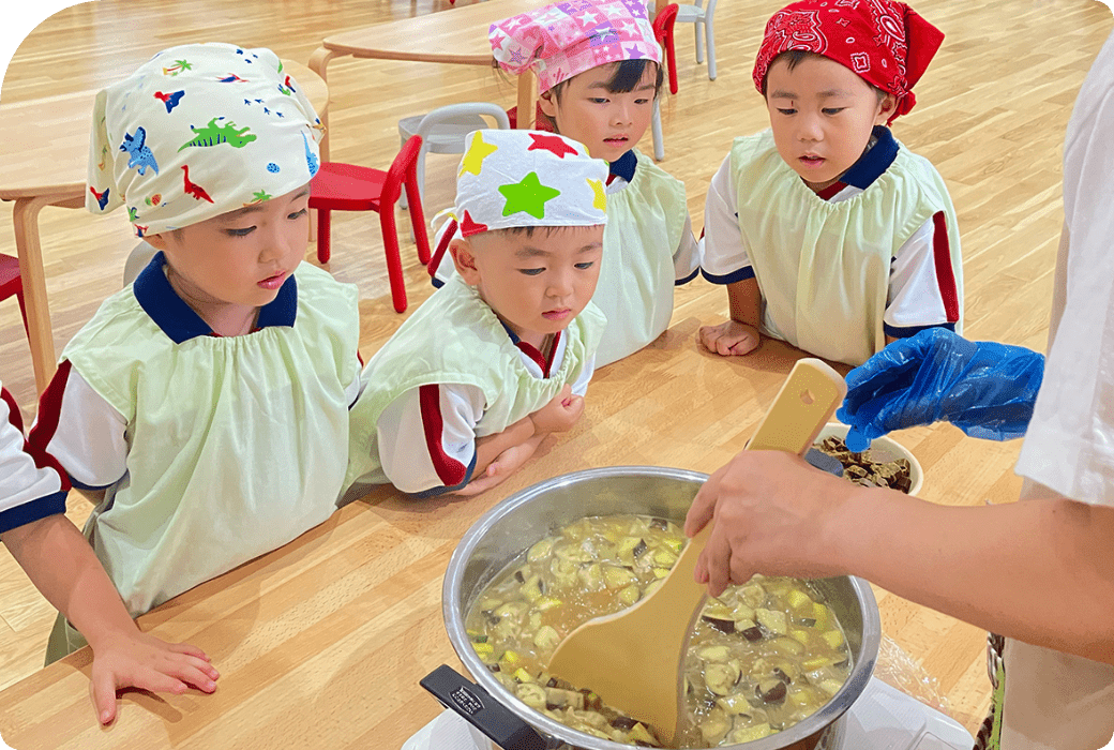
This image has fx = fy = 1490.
Distance, the wooden spatula @ 673,610 to the small bowl with brown food @ 872,461? Roughly is fine.
18 inches.

